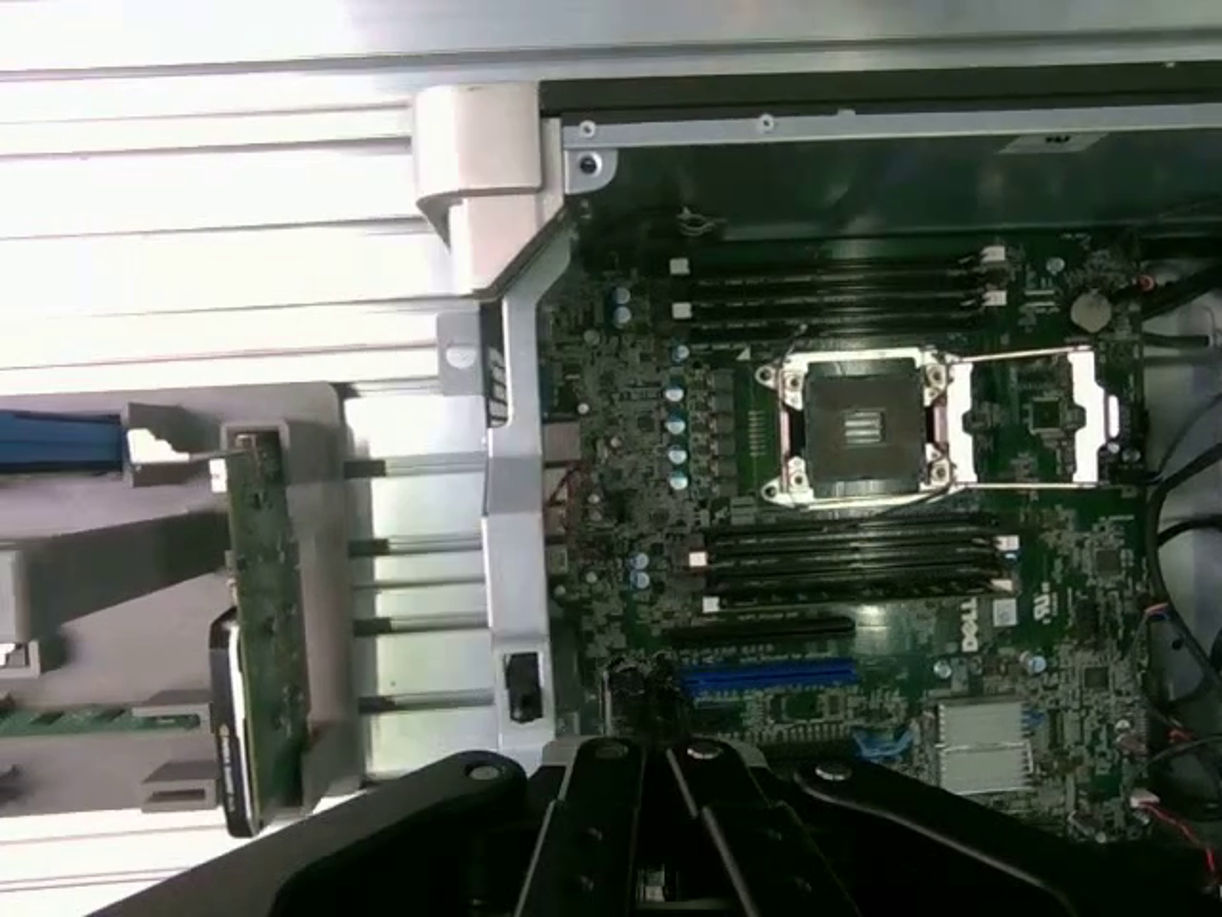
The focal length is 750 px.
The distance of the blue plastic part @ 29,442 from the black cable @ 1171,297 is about 0.513 m.
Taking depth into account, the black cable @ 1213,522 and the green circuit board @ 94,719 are 0.559 m apart.
